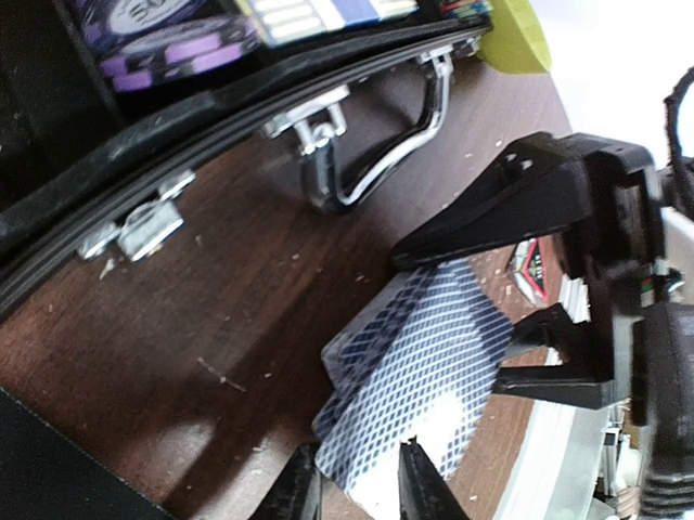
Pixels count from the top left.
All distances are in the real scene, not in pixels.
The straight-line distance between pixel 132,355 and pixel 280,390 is 48 mm.
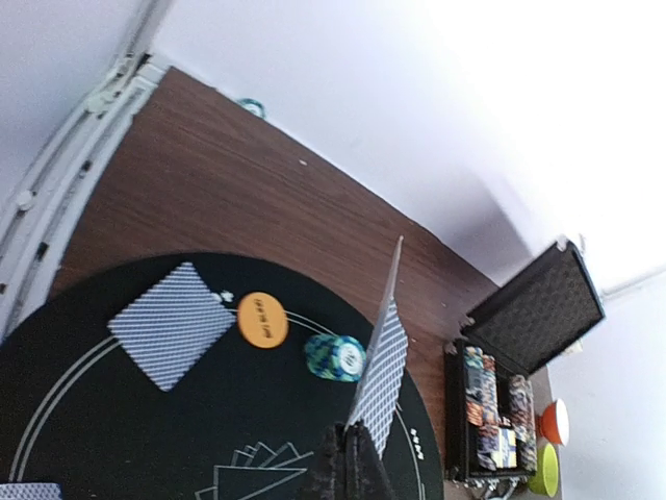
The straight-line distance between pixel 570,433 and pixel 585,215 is 639 mm.
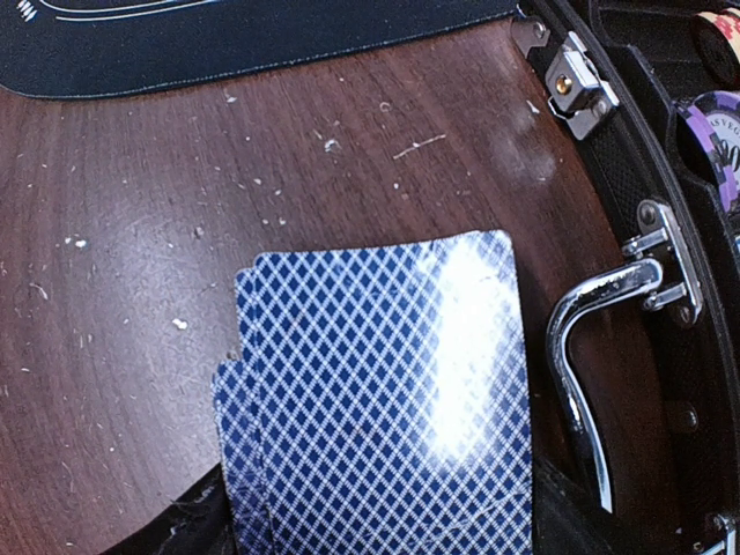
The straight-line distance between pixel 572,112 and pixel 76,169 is 172 mm.
